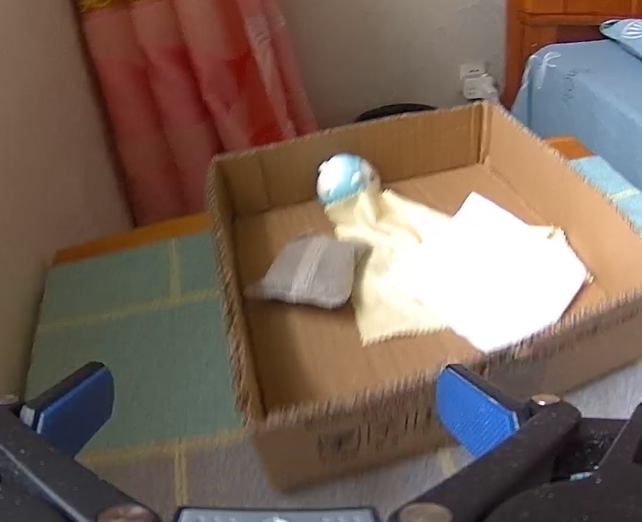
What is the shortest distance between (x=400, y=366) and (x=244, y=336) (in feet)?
0.308

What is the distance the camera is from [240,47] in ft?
2.408

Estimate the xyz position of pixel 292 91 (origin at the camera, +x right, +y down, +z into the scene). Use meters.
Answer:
(-0.050, -0.320, 0.931)

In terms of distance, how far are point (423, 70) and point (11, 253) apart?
1.115 metres

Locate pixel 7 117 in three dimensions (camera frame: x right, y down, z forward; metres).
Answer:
(-0.278, -0.128, 0.382)

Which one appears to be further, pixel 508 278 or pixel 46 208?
pixel 46 208

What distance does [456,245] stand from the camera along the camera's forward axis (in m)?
0.349

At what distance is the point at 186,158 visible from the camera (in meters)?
0.775

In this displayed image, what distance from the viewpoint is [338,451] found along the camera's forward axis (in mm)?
232

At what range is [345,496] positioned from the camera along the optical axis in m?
0.248

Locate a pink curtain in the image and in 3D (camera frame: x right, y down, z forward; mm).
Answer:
[172,14], at (-211, -359, 659)

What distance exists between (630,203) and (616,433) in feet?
1.332

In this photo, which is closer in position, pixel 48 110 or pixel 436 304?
pixel 436 304

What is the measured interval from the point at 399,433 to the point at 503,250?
0.161 metres

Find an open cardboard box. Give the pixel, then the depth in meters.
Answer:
[617,309], 0.230 meters

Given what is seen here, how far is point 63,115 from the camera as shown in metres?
0.537

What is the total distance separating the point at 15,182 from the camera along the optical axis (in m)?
0.382

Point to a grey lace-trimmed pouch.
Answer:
[305,274]

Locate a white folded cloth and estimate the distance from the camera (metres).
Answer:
(508,278), 0.319 metres

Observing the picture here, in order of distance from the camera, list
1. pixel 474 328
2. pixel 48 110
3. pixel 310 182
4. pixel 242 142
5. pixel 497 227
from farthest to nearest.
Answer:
pixel 242 142 > pixel 48 110 > pixel 310 182 > pixel 497 227 > pixel 474 328

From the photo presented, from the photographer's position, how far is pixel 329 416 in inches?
8.24
